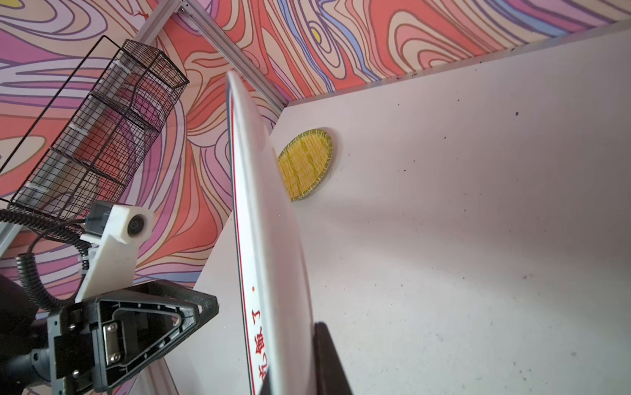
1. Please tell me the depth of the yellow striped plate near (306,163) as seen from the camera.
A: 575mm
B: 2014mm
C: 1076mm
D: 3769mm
A
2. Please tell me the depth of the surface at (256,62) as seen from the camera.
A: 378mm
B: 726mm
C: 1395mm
B
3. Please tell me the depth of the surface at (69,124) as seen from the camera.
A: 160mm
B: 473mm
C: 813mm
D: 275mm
B
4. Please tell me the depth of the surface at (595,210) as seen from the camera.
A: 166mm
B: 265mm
B
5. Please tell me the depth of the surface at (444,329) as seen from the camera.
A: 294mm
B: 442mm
A
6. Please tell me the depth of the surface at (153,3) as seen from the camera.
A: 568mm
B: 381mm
A
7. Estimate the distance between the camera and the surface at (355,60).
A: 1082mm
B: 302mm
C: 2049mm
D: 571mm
D
